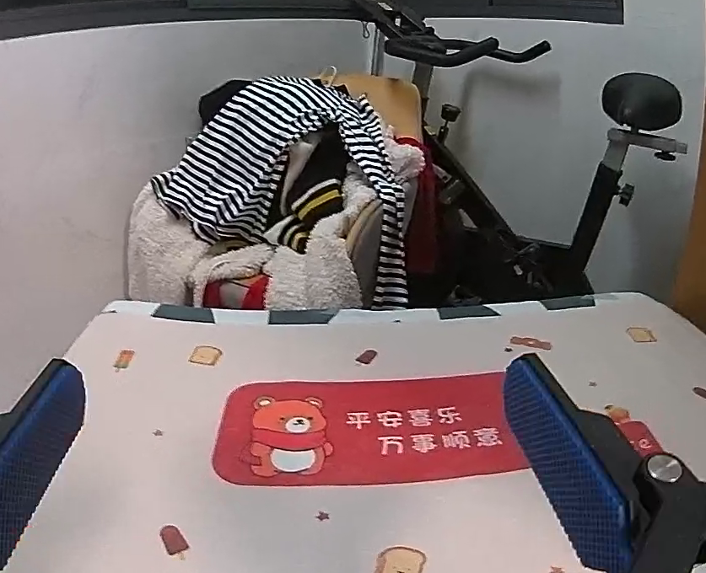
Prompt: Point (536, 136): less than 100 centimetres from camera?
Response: No

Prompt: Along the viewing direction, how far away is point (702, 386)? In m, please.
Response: 0.59 metres

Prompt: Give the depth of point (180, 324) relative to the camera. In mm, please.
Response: 771 millimetres

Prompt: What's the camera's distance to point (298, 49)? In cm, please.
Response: 147 centimetres

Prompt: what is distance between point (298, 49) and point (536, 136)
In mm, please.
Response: 780 millimetres

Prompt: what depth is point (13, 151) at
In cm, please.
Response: 94 centimetres

